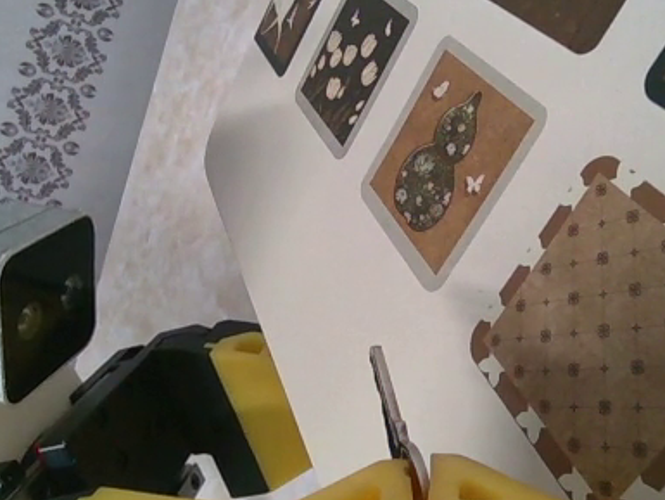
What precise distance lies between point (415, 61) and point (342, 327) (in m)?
0.059

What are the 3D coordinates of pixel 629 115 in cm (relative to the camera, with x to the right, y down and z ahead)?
(4.2, -1.9, 9.2)

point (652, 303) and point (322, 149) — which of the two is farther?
point (322, 149)

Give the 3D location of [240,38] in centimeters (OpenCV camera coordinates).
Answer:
(-6.4, -15.0, 49.0)

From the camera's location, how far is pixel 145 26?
2.385ft

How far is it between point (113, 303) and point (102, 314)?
0.026m

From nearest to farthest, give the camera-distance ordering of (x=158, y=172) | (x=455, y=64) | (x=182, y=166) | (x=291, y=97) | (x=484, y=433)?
(x=484, y=433), (x=455, y=64), (x=291, y=97), (x=182, y=166), (x=158, y=172)

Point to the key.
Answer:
(394, 414)

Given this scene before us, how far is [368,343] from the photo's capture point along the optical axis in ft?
0.450

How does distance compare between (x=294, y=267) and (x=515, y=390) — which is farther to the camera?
(x=294, y=267)

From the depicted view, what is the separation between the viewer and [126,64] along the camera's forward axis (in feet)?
2.366

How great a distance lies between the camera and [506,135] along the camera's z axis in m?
0.113

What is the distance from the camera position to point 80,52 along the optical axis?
0.698 meters

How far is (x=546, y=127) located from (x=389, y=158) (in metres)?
0.045

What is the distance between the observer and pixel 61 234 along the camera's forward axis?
0.192 m

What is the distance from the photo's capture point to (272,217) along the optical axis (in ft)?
0.611

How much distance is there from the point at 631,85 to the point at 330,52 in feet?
0.322

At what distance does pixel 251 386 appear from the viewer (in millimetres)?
233
